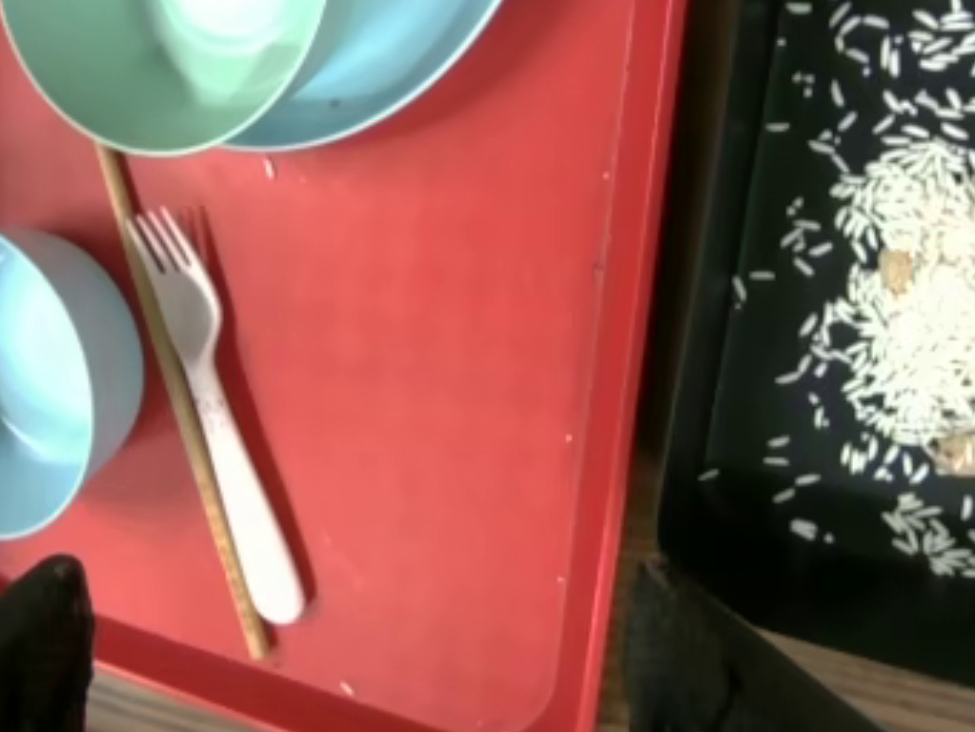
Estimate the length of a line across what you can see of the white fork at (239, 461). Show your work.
True size ~ 15.8 cm
Edge pixels: (158, 215), (292, 622)
Apparent size = sqrt((292 - 158)**2 + (622 - 215)**2) = 428 px
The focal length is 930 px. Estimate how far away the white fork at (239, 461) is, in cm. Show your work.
Distance = focal length * true size / apparent size = 930 * 15.8 / 428 = 34.3 cm
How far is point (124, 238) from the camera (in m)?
0.342
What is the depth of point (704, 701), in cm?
7.3
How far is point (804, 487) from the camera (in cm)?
26.6
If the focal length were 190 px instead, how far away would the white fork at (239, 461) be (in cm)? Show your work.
Distance = focal length * true size / apparent size = 190 * 15.8 / 428 = 7.0 cm
